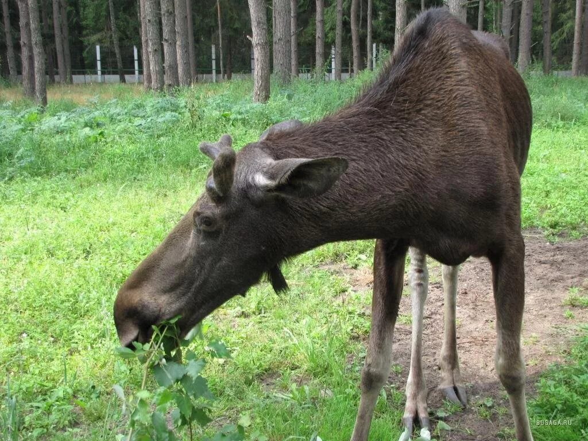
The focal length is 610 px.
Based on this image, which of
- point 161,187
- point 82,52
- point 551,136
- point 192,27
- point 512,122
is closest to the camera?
point 512,122

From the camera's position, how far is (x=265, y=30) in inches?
575

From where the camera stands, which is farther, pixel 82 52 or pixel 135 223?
pixel 82 52

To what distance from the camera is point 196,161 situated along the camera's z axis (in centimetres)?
1041

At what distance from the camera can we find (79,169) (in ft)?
33.9

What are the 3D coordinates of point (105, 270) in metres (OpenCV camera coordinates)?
(-1.85, 0.49, 5.97)

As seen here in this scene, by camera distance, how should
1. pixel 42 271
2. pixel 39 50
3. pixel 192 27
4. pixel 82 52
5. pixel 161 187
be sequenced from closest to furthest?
pixel 42 271, pixel 161 187, pixel 39 50, pixel 192 27, pixel 82 52

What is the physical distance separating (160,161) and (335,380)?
6927 mm

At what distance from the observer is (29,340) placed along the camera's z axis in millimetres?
4777

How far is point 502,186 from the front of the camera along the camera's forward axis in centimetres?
326

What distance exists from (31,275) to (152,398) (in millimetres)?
2847

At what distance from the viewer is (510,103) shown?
4.16 m

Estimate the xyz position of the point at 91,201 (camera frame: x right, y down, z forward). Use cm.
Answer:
(-284, -27, 852)

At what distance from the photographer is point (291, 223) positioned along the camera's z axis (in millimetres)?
3023

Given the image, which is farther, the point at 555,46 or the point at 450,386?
the point at 555,46

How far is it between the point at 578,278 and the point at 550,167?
395cm

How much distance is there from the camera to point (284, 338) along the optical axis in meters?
4.98

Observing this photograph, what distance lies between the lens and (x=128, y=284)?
2916 millimetres

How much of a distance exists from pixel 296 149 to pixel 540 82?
64.8 ft

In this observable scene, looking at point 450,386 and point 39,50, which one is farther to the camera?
point 39,50

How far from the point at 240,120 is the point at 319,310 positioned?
7391 millimetres

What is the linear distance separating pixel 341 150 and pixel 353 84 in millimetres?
14736

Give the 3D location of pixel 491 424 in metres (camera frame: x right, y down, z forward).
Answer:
(1.31, 1.35, 4.02)
